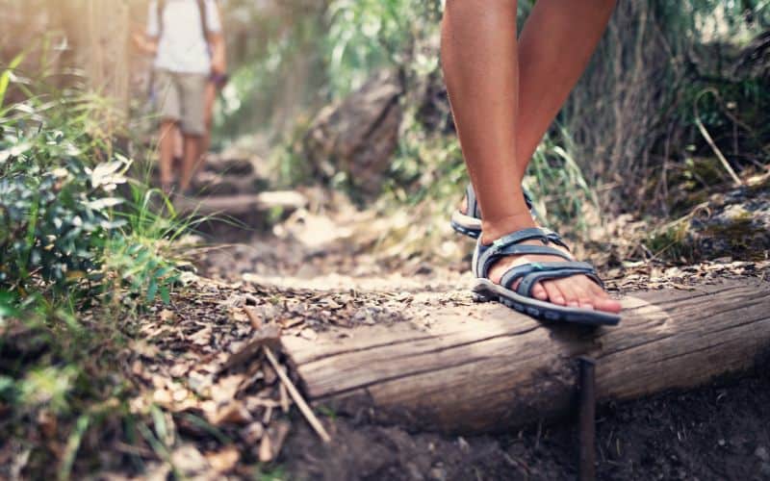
1. At what distance from the camera does the sandal at (532, 278) appear? Tell me briefly.
The sandal at (532, 278) is at a depth of 1.27 meters.
2. What's the range from the camera to the sandal sole at (541, 306)? Tell me briefly.
From the lens, the sandal sole at (541, 306) is about 1.24 meters away.
3. What's the length of the vector from the sandal at (532, 278) to the sandal sole at (541, 306)? Tell me briefly.
Between the sandal at (532, 278) and the sandal sole at (541, 306), the distance is 0.05 meters.
